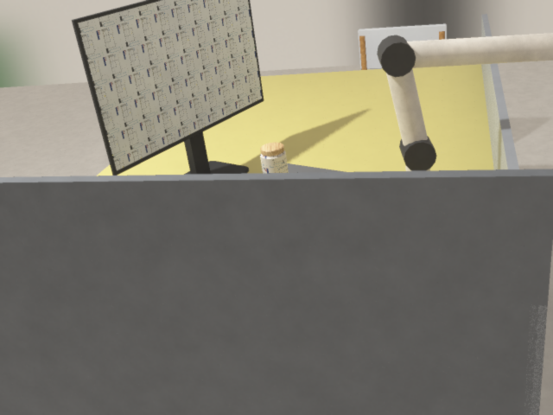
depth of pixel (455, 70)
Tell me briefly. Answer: Maybe 2.48 metres.
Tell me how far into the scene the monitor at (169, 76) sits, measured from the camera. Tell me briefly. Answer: Roughly 1.61 metres.
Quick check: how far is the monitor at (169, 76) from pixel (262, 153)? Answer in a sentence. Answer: It's about 0.33 metres.
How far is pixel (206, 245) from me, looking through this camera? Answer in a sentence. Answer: It's roughly 0.88 metres from the lens.
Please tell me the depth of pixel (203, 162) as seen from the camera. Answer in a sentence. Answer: That's 1.78 metres.
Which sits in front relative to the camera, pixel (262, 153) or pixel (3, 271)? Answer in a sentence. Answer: Pixel (3, 271) is nearer the lens.
